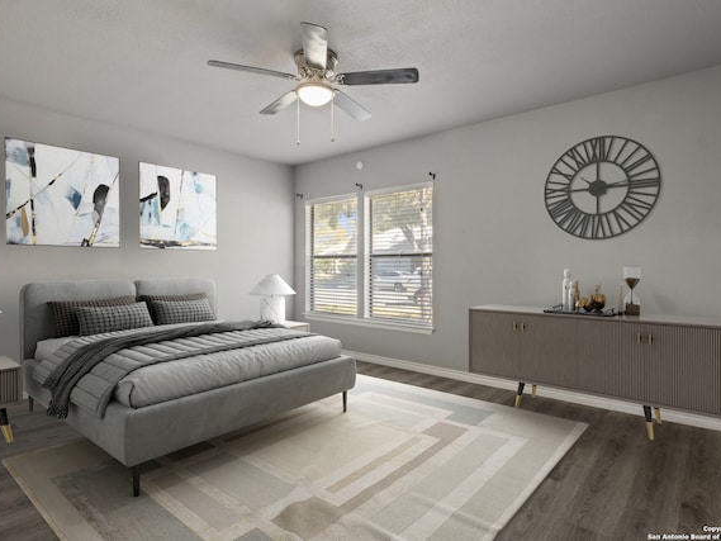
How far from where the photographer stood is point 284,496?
2.22 meters

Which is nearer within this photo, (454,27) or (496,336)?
(454,27)

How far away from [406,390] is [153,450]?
7.97ft

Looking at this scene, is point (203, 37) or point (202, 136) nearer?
point (203, 37)

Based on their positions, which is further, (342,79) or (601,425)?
(601,425)

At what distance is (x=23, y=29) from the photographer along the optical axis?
260cm

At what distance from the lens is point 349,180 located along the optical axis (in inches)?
220

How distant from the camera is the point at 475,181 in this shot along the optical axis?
4452 mm

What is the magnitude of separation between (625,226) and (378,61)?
246 centimetres

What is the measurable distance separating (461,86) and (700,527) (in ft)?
10.6

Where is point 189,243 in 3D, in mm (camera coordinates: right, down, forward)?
(-2076, -323, 5011)

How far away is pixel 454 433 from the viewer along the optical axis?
306cm

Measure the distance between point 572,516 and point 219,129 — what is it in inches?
177

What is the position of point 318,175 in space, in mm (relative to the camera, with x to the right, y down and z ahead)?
(-600, -1352, 5925)

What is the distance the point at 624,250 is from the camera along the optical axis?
142 inches

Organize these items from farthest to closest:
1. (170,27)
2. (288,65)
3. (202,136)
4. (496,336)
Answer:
(202,136) > (496,336) > (288,65) > (170,27)

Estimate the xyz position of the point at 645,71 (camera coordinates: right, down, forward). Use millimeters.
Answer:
(2190, -1531, 3265)

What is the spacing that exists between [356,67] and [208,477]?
116 inches

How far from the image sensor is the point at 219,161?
531 centimetres

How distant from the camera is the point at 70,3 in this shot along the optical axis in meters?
2.34

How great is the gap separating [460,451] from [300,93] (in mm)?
2631

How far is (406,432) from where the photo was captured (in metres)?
3.08

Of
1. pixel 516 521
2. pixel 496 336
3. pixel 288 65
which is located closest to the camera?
pixel 516 521
